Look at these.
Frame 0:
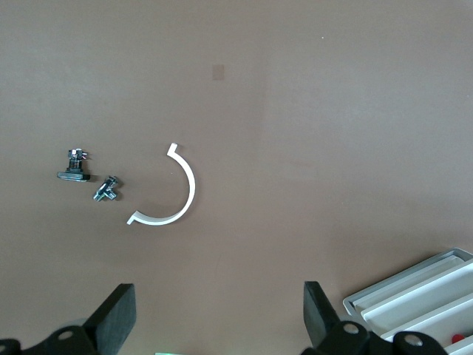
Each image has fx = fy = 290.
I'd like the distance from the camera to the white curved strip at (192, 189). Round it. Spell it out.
Sixty centimetres.
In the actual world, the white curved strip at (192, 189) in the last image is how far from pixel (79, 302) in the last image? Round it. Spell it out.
Thirty-seven centimetres.
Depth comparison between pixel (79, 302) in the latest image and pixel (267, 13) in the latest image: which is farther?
Pixel (79, 302) in the latest image.
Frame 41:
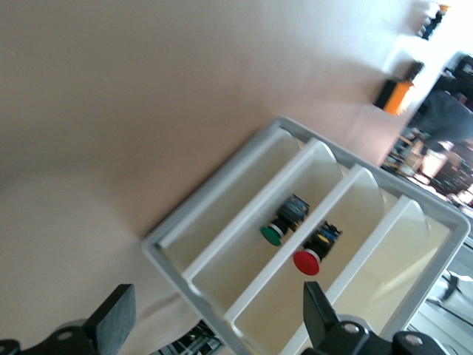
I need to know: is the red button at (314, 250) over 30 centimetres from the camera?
Yes.
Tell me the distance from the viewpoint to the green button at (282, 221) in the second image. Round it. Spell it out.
Forty-one centimetres.
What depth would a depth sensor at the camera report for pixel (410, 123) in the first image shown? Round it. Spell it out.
Fifty-eight centimetres.
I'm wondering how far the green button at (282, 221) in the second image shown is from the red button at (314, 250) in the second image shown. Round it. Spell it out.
Six centimetres.
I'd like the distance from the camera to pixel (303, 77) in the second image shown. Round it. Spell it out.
Forty-four centimetres.
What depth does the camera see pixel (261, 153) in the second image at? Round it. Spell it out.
Forty-one centimetres.
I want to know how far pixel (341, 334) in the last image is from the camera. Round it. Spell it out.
Ten centimetres.
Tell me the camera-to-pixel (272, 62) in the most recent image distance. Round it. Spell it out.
Thirty-six centimetres.
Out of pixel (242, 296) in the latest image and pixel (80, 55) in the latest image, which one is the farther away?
Pixel (242, 296) in the latest image.
